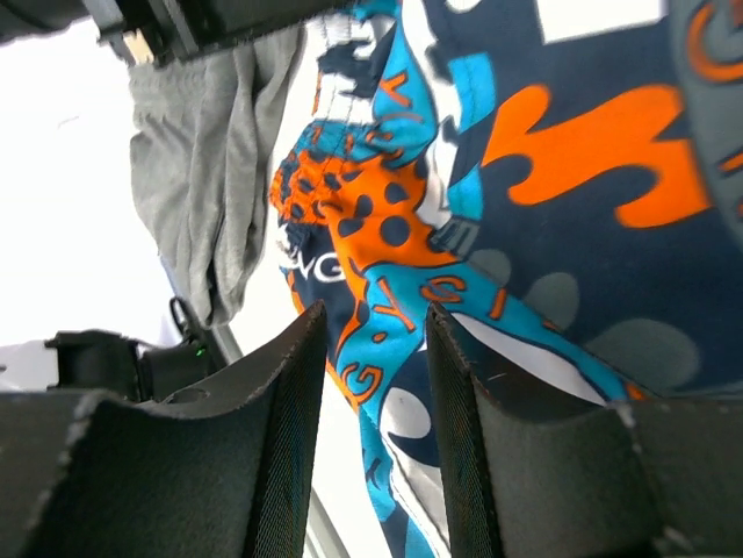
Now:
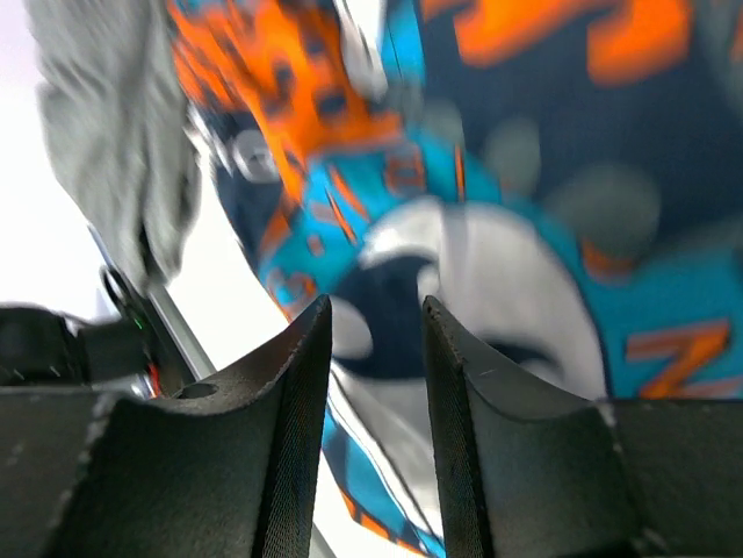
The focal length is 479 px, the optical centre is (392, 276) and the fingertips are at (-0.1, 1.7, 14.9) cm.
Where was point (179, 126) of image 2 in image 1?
[252, 178]
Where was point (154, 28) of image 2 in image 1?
[237, 93]
